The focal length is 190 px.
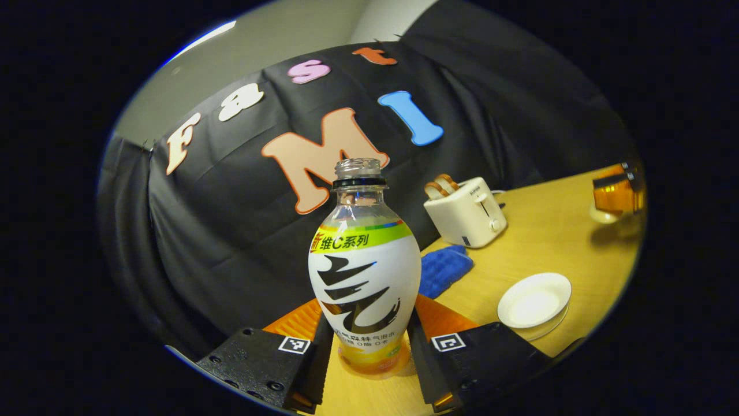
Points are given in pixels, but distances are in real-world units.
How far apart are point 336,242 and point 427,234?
704mm

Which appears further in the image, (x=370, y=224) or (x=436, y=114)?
(x=436, y=114)

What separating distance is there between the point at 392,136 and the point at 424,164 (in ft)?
0.607

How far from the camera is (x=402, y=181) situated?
719 millimetres

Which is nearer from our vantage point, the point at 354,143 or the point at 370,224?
the point at 370,224

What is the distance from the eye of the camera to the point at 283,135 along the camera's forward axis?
64.1 cm

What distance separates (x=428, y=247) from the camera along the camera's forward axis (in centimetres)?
71.6

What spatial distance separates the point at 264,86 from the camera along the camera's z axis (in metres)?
0.650

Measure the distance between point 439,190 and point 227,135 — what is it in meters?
0.967

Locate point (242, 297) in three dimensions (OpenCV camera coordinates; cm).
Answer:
(-59.4, 44.5, 60.8)

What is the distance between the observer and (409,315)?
0.304 feet

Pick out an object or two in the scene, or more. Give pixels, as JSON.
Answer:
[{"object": "uncapped water bottle", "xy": [365, 260]}, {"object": "white teacup", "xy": [533, 300]}]

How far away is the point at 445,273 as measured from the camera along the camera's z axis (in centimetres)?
35.9

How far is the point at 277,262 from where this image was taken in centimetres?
64.9

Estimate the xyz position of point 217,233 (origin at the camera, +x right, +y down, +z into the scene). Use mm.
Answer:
(-690, 109, 614)

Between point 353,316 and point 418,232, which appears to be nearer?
point 353,316

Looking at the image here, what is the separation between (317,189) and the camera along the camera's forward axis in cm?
66.0

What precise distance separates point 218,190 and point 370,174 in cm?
86.5
